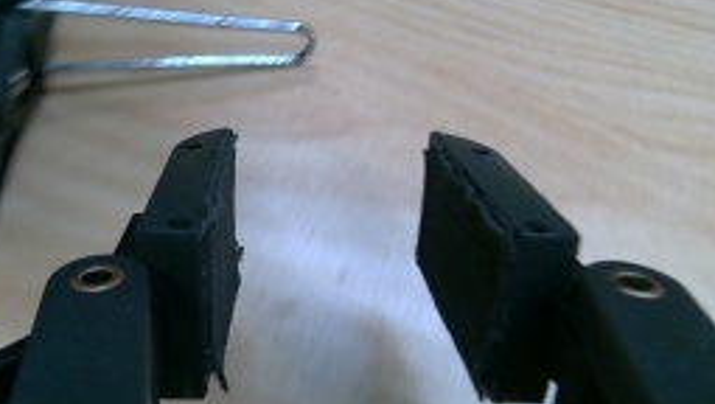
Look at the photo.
1. Tell me if the spot at pixel column 649, row 108 is beyond 70 mm from the camera. (yes/no)
Yes
2. Guess how far the spot at pixel column 444, row 349 is from the lens. Measure in mm.
128 mm
3. Need depth of the spot at pixel column 93, row 127 from the camera. Measure in mm.
147 mm
4. Is the spot at pixel column 607, row 68 nearer to the point the photo was taken from than the spot at pixel column 452, row 178? (yes/no)
No
5. What's the distance between the spot at pixel column 649, row 108 and the spot at pixel column 444, row 349 in mm?
87 mm
6. What's the depth of the spot at pixel column 402, row 388 in this frame in mm?
123 mm
7. How far does the spot at pixel column 545, row 338 lie from the point of view of this shot in mm?
82 mm
